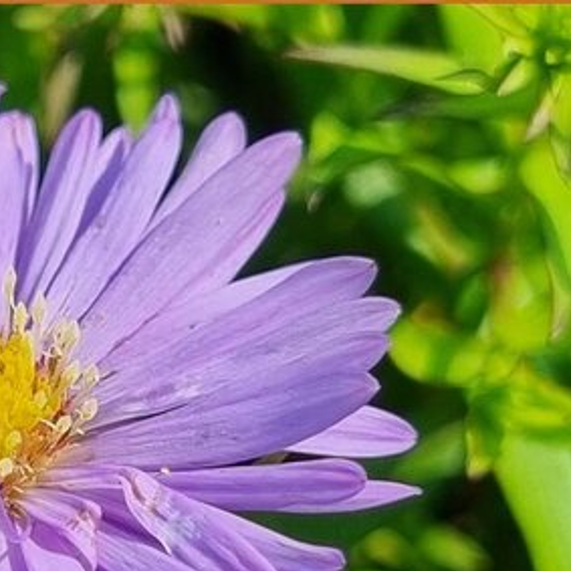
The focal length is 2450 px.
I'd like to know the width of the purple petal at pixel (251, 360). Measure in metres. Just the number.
0.003
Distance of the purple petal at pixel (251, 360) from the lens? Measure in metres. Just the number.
0.097
